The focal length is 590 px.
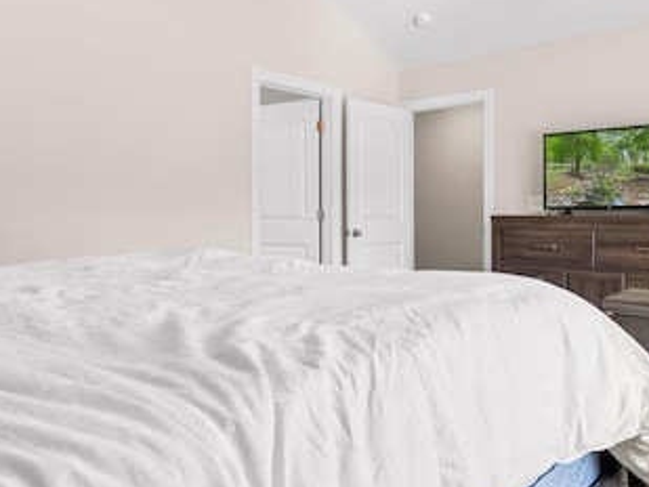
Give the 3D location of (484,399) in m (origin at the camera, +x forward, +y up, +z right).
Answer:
(0.92, -0.25, 0.25)

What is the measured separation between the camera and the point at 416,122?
6.50 m

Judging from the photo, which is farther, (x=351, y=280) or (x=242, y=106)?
(x=242, y=106)

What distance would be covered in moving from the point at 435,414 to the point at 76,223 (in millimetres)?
2742

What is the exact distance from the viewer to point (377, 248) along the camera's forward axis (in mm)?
4741

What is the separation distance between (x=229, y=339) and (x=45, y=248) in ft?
8.36

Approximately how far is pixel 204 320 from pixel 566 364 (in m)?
0.68

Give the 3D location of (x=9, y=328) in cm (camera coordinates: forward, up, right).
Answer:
(103, -14, -52)

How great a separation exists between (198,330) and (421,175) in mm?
5881

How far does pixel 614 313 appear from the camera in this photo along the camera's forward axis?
1439 mm

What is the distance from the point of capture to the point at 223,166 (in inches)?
150

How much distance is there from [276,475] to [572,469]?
2.64 feet

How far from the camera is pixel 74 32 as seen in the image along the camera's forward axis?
3108 mm

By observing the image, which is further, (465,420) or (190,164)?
(190,164)

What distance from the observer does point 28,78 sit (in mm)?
2966

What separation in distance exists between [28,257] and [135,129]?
883mm

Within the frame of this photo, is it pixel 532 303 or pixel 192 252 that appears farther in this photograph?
pixel 192 252

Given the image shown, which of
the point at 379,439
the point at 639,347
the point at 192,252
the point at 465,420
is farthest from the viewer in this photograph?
the point at 192,252

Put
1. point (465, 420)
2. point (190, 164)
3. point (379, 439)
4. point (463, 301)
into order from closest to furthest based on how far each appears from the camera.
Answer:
point (379, 439)
point (465, 420)
point (463, 301)
point (190, 164)

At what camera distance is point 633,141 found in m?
3.73

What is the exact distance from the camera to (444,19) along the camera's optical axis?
435 centimetres

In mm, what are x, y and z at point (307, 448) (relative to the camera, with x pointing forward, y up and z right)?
(665, -225, -16)

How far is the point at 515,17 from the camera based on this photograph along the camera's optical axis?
4135mm
